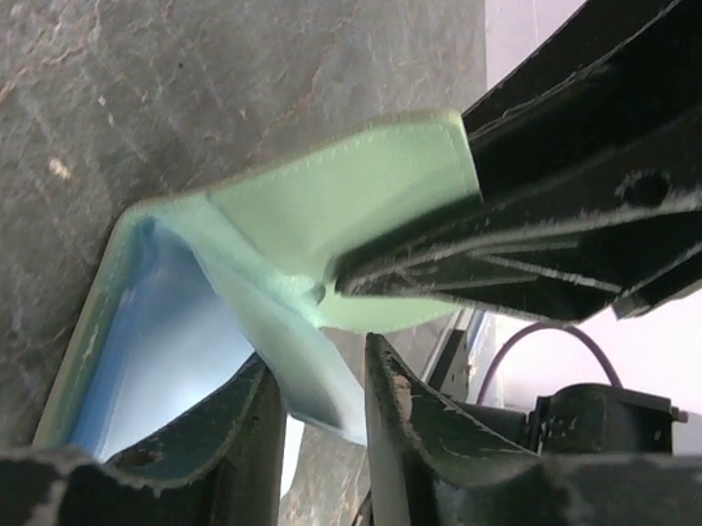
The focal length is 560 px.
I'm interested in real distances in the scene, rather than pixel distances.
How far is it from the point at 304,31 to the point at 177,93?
0.08m

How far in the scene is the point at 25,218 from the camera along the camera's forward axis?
11.4 centimetres

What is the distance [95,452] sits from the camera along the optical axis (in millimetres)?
131

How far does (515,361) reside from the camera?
27.76 inches

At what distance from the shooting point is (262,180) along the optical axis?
0.13 m

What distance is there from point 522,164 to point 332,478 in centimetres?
17.7

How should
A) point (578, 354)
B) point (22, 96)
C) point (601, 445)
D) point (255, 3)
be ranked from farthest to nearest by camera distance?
point (578, 354)
point (601, 445)
point (255, 3)
point (22, 96)

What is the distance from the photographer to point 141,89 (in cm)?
14.1

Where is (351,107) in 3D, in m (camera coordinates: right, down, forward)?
(0.000, -0.070, 0.257)

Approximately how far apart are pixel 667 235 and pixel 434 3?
0.871ft

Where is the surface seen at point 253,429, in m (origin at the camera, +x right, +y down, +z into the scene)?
(-0.015, 0.026, 0.086)

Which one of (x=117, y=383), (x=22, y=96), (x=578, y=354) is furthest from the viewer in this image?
(x=578, y=354)

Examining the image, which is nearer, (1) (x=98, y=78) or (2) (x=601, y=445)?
(1) (x=98, y=78)

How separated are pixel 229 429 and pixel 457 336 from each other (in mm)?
389

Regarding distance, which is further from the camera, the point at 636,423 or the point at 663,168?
the point at 636,423

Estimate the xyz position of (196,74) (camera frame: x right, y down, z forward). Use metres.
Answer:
(-0.044, -0.053, 0.160)

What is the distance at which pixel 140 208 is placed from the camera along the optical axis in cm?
14.1

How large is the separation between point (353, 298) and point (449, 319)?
0.975 ft

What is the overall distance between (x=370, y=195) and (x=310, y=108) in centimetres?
9.7

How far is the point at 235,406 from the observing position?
0.09 meters

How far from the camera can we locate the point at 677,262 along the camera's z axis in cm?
15.0

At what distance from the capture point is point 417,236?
15.0 centimetres

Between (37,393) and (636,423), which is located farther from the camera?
(636,423)
